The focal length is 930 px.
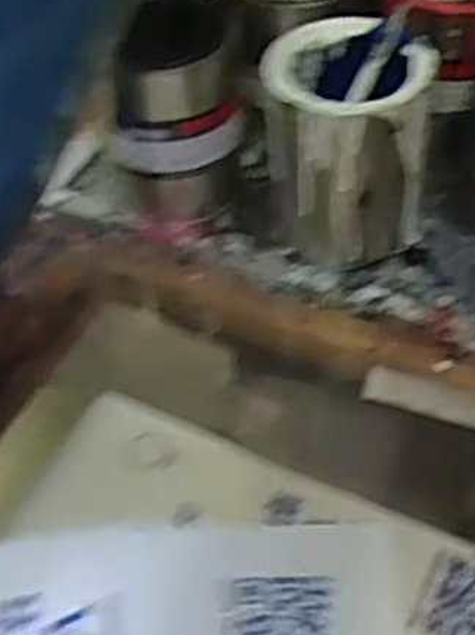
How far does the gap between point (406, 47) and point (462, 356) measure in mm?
205

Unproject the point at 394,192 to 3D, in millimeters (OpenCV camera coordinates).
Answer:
(107, -85, 635)

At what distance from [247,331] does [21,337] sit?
158mm

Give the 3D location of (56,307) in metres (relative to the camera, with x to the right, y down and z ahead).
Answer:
(-0.128, -0.007, 0.667)

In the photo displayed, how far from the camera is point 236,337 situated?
0.695m

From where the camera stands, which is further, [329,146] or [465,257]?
[465,257]

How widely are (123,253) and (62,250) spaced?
0.162 feet

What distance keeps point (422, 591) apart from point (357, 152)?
0.269 metres

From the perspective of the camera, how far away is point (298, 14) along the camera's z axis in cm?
65.2

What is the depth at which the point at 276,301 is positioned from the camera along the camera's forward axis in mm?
656

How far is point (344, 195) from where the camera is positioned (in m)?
0.619

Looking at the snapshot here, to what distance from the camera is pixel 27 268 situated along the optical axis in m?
0.695

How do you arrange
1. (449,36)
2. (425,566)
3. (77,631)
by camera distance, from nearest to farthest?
(77,631) → (425,566) → (449,36)

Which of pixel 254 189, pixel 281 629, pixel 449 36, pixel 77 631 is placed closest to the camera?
pixel 77 631

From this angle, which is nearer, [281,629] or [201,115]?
[281,629]

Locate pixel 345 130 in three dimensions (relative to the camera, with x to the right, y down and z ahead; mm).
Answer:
(67, -115, 577)

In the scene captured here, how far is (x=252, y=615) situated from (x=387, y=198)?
1.034ft

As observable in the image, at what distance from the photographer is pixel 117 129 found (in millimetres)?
651

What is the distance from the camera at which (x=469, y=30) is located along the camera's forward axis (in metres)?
0.644

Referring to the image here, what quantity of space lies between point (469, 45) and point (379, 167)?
0.124m

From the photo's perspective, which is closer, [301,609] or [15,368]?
[301,609]

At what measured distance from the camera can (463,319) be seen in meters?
0.631

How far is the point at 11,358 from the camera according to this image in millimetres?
640
